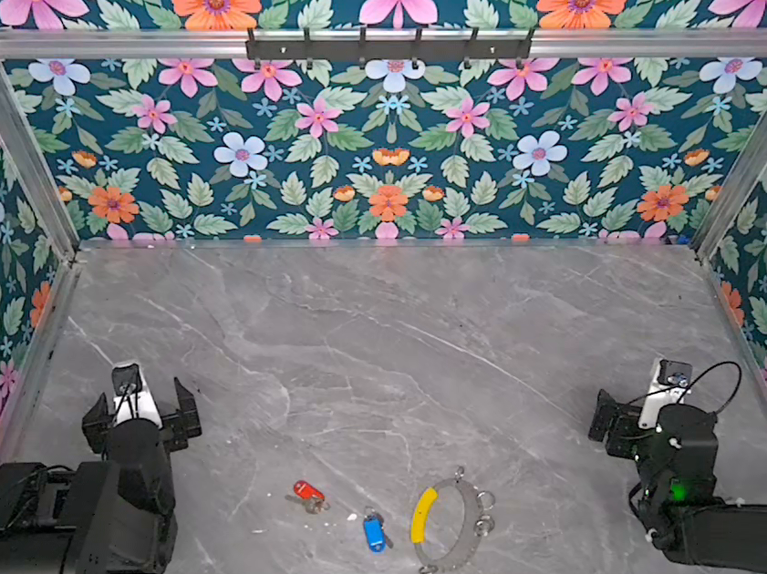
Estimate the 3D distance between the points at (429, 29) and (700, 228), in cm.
65.8
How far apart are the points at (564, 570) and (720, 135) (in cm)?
73.9
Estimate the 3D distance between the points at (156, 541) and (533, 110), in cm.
82.4
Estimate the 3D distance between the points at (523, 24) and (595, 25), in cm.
10.0
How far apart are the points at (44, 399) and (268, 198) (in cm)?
49.7
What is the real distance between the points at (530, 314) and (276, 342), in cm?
43.1
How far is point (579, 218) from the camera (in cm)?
122.9
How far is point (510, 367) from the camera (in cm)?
107.4
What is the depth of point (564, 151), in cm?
112.1
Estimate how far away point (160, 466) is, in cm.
75.4
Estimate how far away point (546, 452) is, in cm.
97.5
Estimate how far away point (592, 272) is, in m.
1.194
